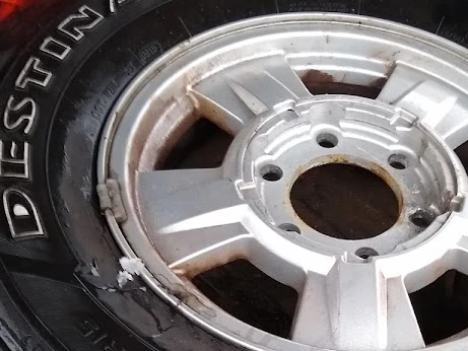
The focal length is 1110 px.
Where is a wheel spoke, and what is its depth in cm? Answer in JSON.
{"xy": [356, 310], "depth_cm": 85.8}
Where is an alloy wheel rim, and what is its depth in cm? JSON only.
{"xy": [366, 131], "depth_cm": 98.1}
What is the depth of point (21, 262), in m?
0.767
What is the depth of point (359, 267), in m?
0.880
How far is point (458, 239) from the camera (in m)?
0.912
